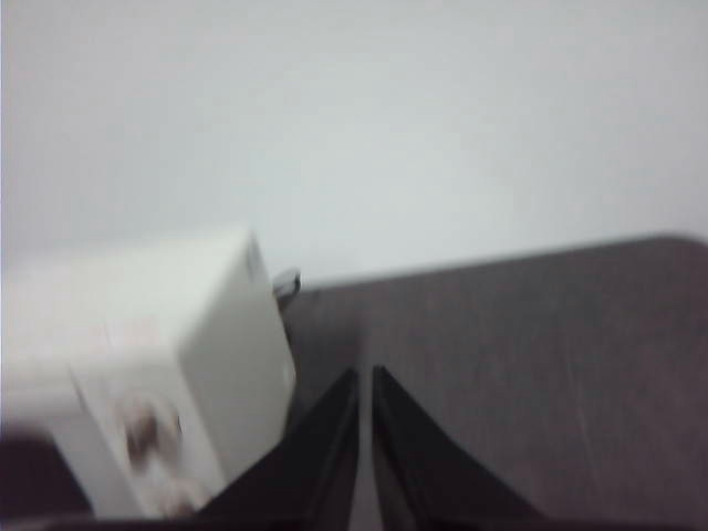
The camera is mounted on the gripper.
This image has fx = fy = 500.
The difference in camera distance, the surface at x=94, y=69 minus the surface at x=285, y=401, is 7.3 inches.
Of the surface at x=54, y=222 and the surface at x=183, y=365, nearest the camera position is the surface at x=183, y=365.
Along the camera's viewing axis, the surface at x=352, y=27 is 25.2 inches out.
The distance from the camera to the surface at x=500, y=40 is 25.5 inches.
Straight-line distance, the surface at x=352, y=27 to the surface at x=361, y=278: 14.2 inches.
The surface at x=361, y=278 is at a depth of 31.2 inches.
